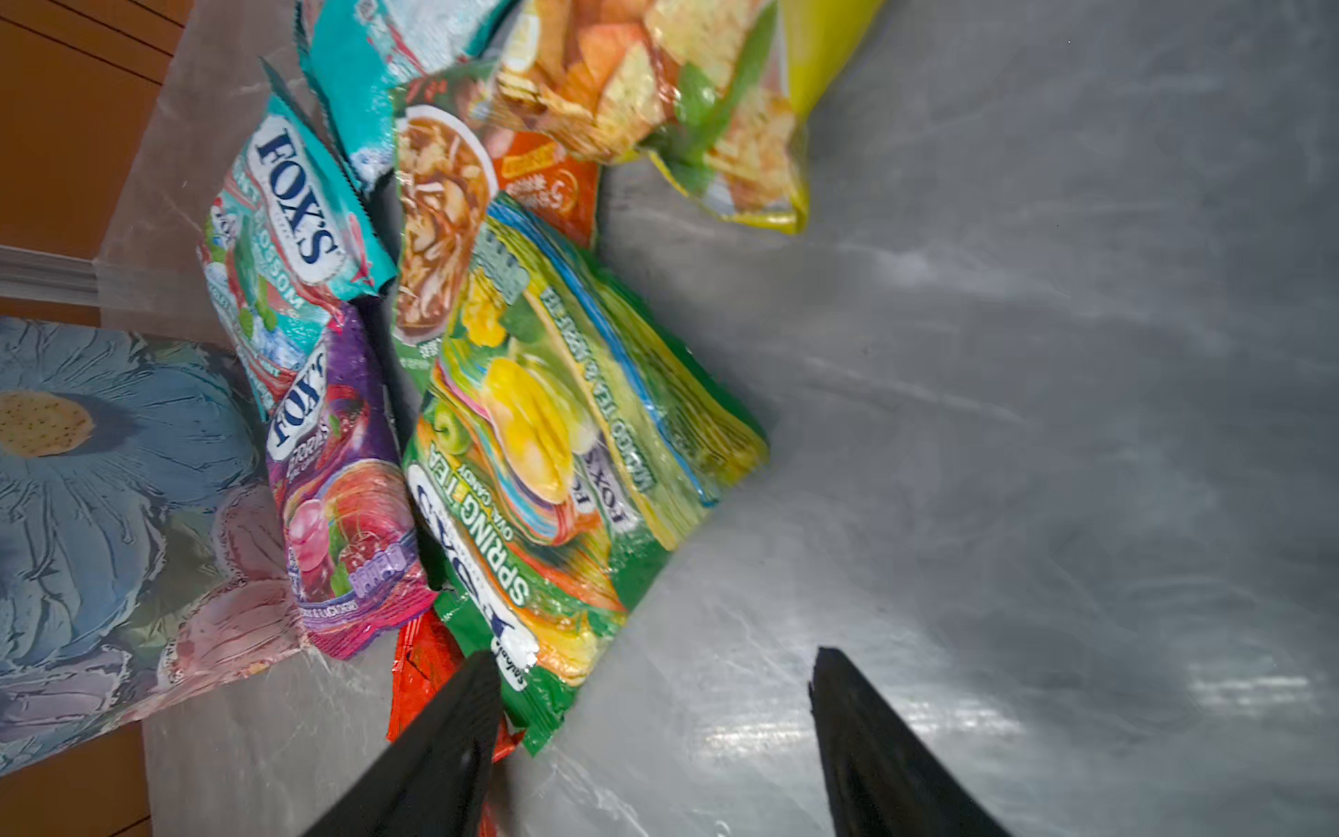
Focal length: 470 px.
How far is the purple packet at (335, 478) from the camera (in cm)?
23.4
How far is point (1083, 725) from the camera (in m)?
0.108
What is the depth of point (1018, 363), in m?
0.114
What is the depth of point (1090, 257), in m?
0.108
